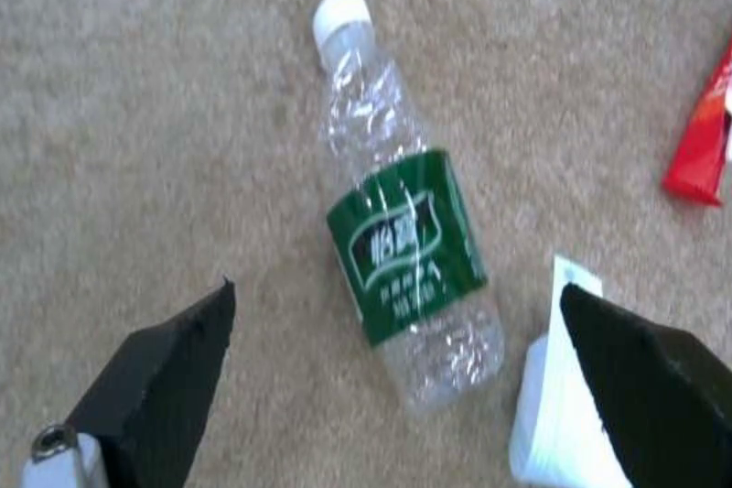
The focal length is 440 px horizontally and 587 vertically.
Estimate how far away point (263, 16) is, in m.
0.260
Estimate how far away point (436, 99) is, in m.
0.285
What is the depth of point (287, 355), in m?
0.226
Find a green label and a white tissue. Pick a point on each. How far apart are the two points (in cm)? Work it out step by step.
Green label: pixel (403, 236), depth: about 19.7 cm
White tissue: pixel (561, 447), depth: about 23.1 cm
Gap in the image plane: about 11.7 cm
Depth gap = 23.1 - 19.7 = 3.4 cm
Total distance = sqrt(gap in the image plane^2 + depth gap^2) = sqrt(11.7^2 + 3.4^2) = 12.2 cm
